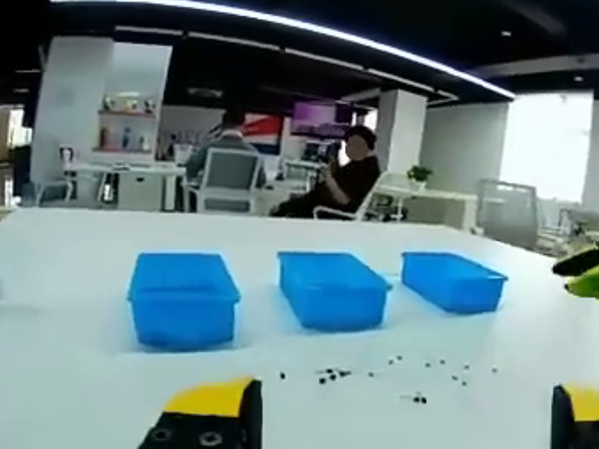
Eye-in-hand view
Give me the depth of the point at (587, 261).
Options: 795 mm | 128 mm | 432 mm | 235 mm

235 mm

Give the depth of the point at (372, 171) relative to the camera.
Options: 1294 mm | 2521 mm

2521 mm

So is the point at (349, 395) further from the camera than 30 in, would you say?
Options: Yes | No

No

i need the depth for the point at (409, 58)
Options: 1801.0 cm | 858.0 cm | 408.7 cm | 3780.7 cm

408.7 cm

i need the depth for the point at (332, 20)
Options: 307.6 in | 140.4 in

140.4 in

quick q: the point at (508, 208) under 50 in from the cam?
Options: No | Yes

No

